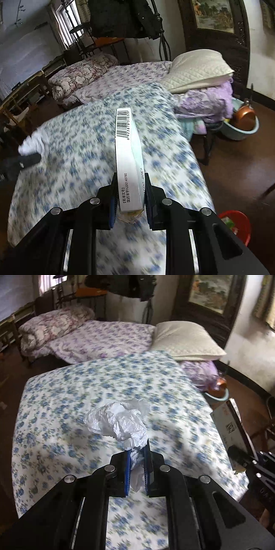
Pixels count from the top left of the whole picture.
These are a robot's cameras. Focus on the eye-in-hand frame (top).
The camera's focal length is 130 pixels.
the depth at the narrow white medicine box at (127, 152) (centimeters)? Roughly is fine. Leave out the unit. 10
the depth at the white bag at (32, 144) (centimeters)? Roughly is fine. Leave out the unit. 14
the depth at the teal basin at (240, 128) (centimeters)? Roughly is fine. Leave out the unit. 66
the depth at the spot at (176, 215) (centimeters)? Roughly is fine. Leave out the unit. 6
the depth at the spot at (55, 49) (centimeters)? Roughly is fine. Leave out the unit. 224
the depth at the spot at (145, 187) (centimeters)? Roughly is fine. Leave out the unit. 10
